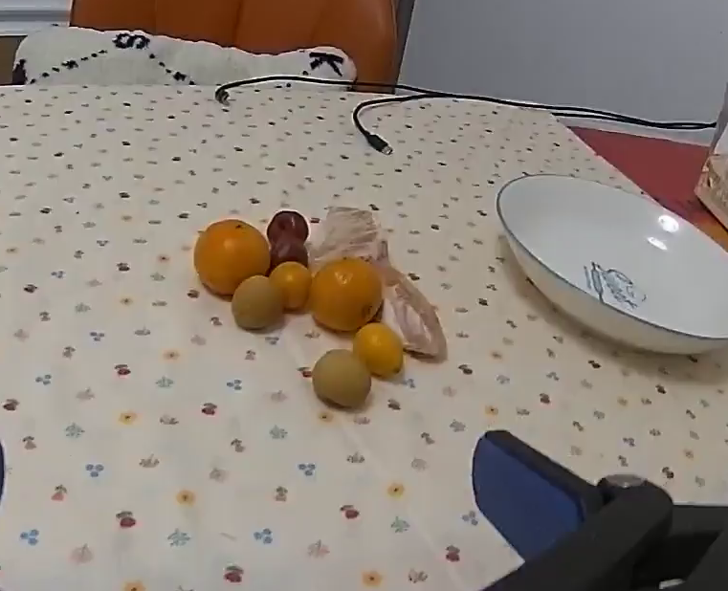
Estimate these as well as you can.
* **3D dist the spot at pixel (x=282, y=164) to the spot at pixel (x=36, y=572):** 15.1 inches
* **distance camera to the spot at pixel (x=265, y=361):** 13.8 inches
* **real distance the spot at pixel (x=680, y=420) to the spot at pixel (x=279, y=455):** 9.5 inches
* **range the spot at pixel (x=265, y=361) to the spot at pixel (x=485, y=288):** 6.7 inches
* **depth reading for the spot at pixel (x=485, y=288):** 18.0 inches
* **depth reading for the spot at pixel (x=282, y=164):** 21.4 inches
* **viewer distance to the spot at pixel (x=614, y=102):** 52.5 inches
